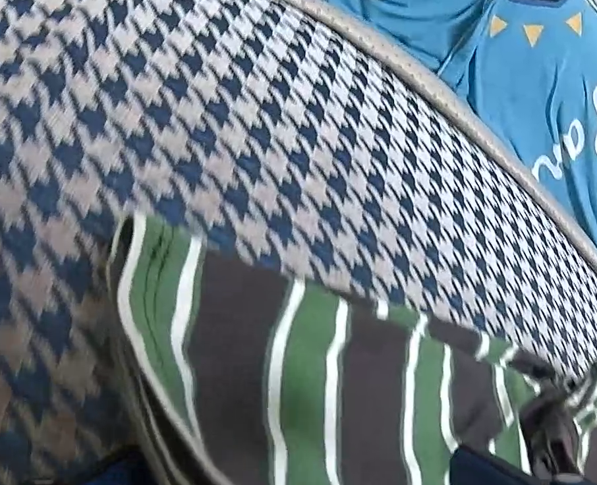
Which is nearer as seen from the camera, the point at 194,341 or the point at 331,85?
the point at 194,341

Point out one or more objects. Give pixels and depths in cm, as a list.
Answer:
- blue-and-beige houndstooth cover (33,145): 16.9 cm
- bright blue printed cloth (560,79): 39.5 cm

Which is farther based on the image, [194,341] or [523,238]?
[523,238]

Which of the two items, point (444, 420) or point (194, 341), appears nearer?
point (194, 341)

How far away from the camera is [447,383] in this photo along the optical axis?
0.242 meters

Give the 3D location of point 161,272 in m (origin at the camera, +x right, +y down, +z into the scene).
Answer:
(-0.047, 0.009, 0.162)

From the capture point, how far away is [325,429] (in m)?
0.184

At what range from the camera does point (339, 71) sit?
1.044ft

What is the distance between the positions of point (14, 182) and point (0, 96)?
0.042 meters

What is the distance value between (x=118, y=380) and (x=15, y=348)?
3.7cm

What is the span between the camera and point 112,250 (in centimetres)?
15.9

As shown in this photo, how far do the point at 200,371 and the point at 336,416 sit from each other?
0.210ft

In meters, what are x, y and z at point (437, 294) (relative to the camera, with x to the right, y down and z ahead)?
(0.081, 0.029, 0.277)

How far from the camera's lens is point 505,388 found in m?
0.267

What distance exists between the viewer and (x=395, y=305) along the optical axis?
24.0cm

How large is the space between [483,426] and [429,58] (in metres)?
0.299

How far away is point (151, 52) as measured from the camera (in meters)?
0.228

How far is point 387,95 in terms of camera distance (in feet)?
1.119
